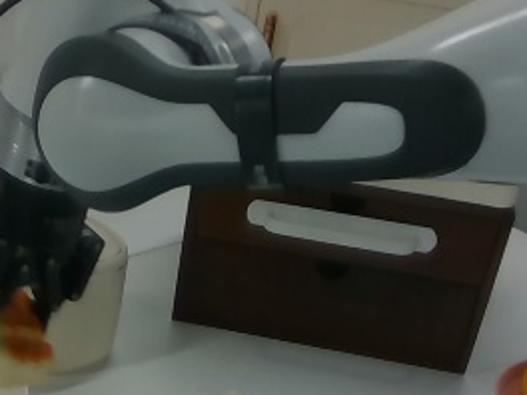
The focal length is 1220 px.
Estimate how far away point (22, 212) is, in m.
0.85
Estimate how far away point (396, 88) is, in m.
0.61
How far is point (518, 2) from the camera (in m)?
0.62
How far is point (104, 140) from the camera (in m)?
0.68
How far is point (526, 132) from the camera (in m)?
0.61
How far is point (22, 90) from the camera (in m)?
0.80
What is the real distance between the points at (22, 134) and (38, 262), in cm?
12.8
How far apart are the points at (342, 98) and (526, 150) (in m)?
0.10
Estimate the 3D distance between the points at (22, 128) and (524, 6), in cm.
33.2
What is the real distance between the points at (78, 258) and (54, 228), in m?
0.10
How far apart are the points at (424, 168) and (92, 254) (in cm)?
37.1
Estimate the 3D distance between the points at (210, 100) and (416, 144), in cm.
11.0
